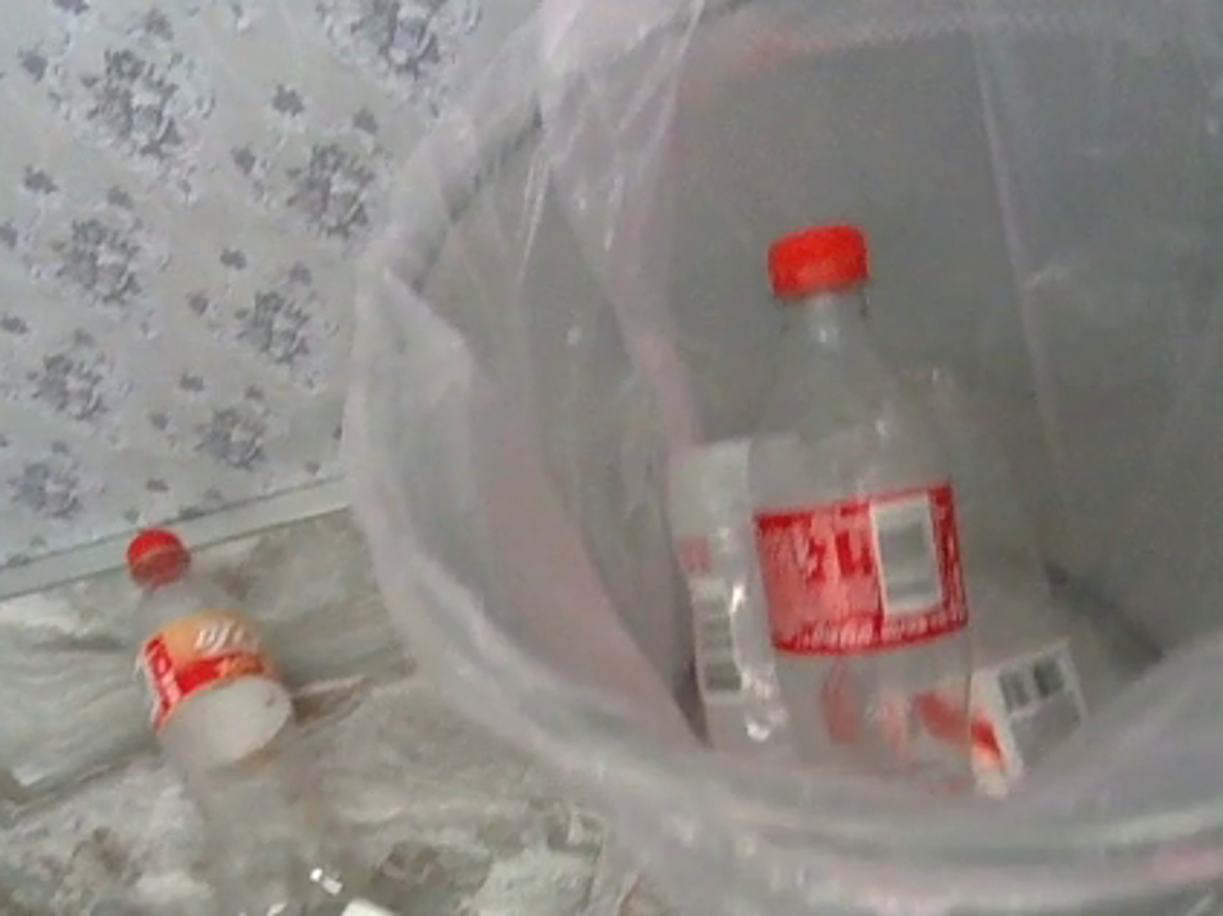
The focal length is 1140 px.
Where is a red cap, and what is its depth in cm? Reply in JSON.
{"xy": [818, 259], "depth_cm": 34.9}
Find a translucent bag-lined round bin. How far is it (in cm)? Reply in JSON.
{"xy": [1166, 172], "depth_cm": 33.3}
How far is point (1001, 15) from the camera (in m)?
0.323
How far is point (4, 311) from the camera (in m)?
0.539
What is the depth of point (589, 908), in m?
0.480
